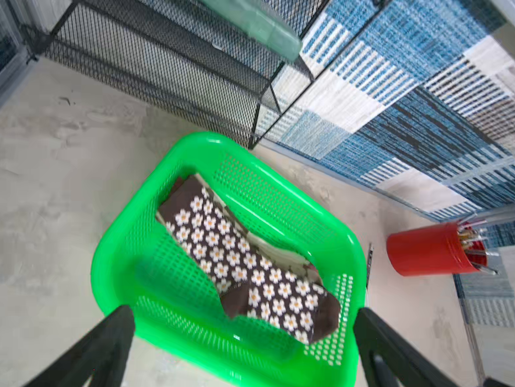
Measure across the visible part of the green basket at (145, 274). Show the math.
Physical size ≈ 26.5 cm
Edge pixels: (195, 364), (304, 194)
Apparent size = √((304 - 195)² + (364 - 194)²) = 202 px
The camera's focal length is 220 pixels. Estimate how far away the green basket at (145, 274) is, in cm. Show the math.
Depth = focal length · physical size / apparent size = 220 · 26.5 / 202 = 28.9 cm
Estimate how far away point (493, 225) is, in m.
0.660
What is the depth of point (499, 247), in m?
0.636
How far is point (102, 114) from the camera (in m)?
0.376
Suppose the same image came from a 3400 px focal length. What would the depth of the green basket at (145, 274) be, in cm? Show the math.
Depth = focal length · physical size / apparent size = 3400 · 26.5 / 202 = 446.0 cm
